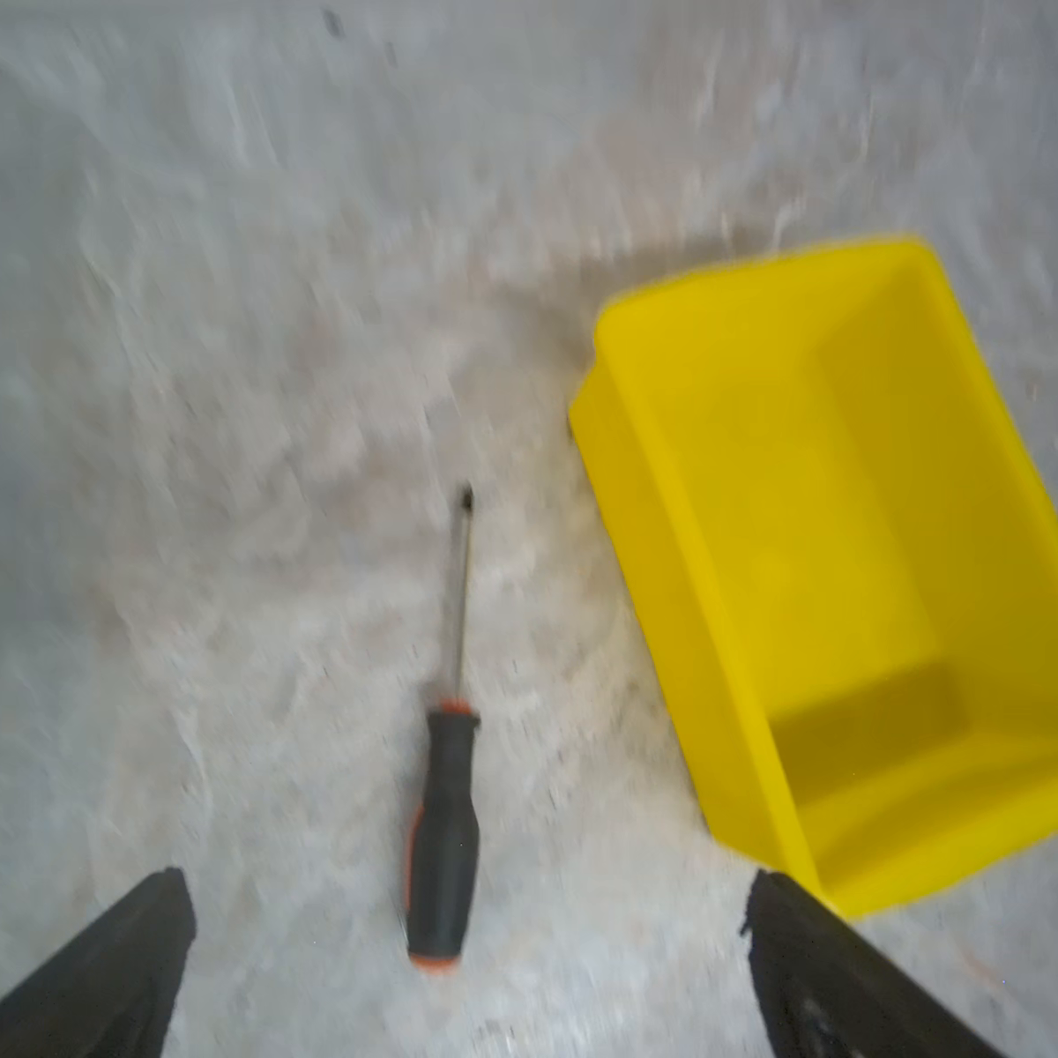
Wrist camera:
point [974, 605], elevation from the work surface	1.2in
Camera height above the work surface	10.9in
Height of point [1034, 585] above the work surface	2.3in
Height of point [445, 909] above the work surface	0.9in
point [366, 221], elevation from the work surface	0.0in
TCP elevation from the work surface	6.9in
